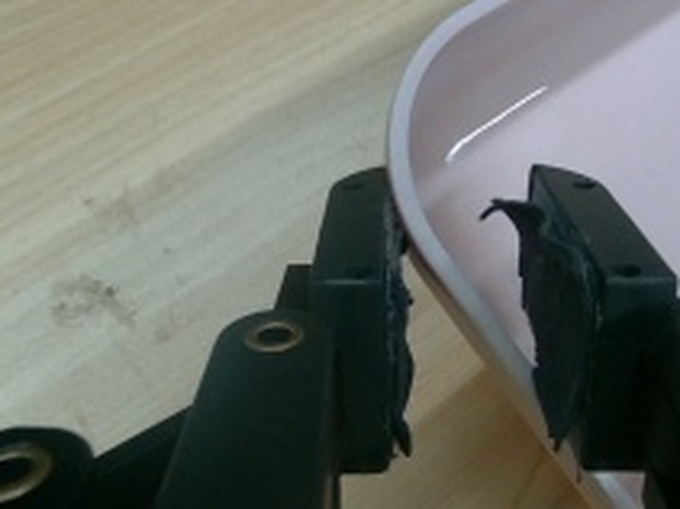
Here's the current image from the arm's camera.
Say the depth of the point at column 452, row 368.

0.217 m.

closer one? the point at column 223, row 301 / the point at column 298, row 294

The point at column 298, row 294.

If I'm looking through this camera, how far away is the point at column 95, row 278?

0.218 m.

